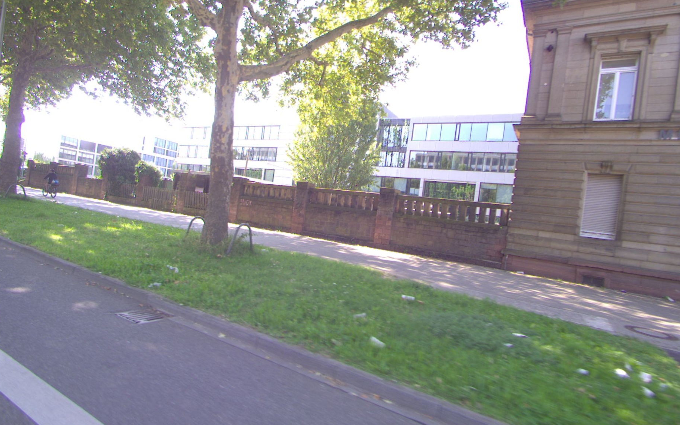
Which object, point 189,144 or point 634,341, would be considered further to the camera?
point 189,144

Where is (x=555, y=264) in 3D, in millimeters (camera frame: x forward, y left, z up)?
(12690, -7520, -1753)

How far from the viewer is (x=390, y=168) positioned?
53385 mm

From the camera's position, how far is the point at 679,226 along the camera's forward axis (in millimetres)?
11164

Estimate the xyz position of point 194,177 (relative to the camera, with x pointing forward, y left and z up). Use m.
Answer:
(23.47, 9.33, 2.15)

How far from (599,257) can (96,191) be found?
3255 centimetres

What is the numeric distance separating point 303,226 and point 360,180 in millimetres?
15118

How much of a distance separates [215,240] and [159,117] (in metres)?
16.4

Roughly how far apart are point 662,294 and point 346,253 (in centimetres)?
983

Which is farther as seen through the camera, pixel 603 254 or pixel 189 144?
pixel 189 144

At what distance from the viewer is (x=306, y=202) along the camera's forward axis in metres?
18.4

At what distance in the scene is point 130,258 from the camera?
6.96m

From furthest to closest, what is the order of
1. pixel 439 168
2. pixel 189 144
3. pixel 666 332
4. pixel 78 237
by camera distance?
pixel 189 144 > pixel 439 168 > pixel 78 237 > pixel 666 332

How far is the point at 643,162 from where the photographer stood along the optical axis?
38.5ft

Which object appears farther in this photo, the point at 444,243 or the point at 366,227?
the point at 366,227

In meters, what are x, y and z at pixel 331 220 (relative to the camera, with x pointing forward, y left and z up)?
(17.54, 0.40, -0.39)

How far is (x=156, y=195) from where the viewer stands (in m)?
24.7

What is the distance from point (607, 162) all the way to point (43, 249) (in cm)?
1554

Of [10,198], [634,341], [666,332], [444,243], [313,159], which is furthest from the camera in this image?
[313,159]

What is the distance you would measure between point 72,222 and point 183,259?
253 inches

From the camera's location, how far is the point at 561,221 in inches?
501

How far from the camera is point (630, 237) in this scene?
11713 millimetres

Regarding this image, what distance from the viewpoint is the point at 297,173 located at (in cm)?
3137
